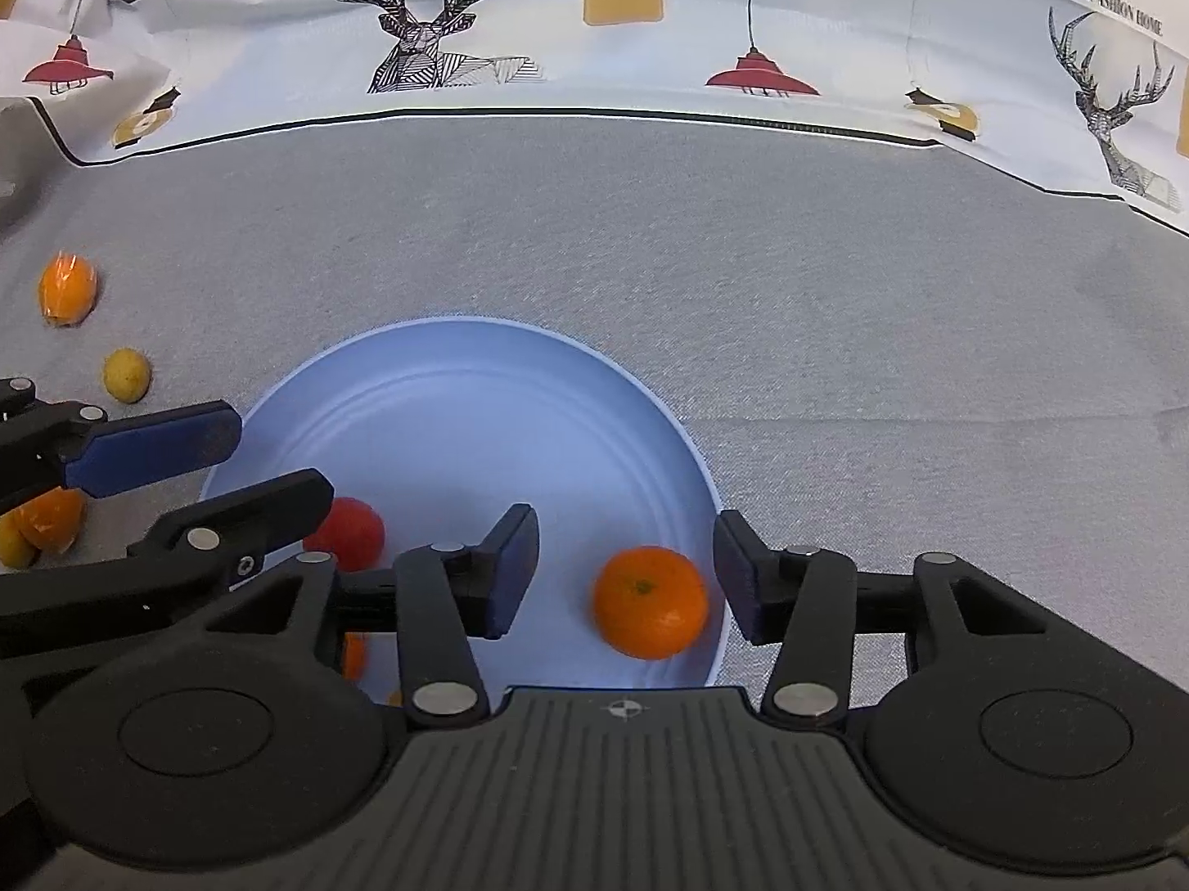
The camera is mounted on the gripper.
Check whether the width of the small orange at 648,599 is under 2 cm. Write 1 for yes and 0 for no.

0

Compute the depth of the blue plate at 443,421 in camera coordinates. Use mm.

roughly 240 mm

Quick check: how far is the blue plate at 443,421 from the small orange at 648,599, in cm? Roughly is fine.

roughly 11 cm

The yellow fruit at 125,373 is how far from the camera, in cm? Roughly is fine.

roughly 22 cm

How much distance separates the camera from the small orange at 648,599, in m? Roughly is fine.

roughly 0.18 m

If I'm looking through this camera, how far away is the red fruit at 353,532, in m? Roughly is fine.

roughly 0.19 m

